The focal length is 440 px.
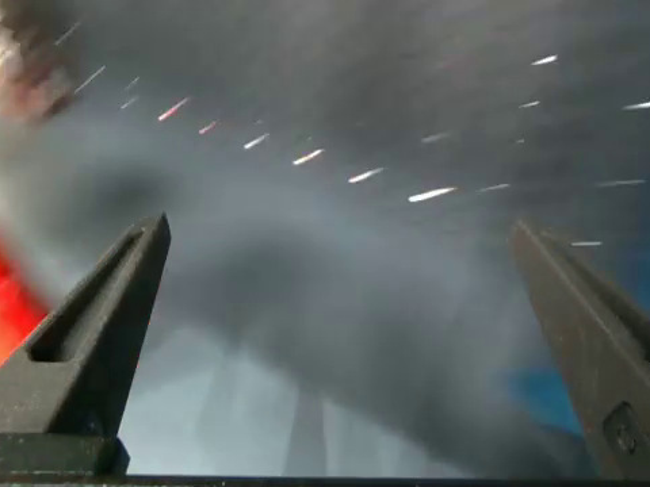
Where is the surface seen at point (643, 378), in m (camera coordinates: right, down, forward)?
(0.053, 0.022, 0.075)

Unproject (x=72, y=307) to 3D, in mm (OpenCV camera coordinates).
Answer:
(-49, 13, 85)

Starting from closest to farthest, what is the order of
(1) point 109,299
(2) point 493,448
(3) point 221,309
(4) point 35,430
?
(4) point 35,430
(1) point 109,299
(2) point 493,448
(3) point 221,309

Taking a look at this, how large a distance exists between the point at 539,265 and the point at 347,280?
0.764 feet

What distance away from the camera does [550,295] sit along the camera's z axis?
0.104 meters

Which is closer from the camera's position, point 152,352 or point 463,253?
point 152,352

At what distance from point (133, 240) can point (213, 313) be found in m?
0.215

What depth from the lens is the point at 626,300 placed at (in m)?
0.089

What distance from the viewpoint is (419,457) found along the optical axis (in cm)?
25.3

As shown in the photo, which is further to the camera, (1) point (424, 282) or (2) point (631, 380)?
(1) point (424, 282)

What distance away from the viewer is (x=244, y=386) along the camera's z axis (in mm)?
278

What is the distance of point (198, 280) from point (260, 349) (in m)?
0.076

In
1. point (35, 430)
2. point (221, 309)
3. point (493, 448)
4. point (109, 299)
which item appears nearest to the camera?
point (35, 430)

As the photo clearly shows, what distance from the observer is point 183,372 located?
0.926 ft

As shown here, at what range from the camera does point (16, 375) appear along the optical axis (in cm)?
7.0

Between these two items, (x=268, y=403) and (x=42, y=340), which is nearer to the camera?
(x=42, y=340)

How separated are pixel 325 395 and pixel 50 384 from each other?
8.81 inches

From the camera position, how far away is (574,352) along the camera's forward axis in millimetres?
94

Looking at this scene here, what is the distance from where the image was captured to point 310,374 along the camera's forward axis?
0.936 ft

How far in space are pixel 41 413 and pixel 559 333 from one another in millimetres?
101

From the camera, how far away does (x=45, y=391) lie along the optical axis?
6.8 cm

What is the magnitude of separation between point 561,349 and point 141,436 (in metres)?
0.238

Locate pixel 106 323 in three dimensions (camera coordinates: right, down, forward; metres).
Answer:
(-0.042, 0.015, 0.083)
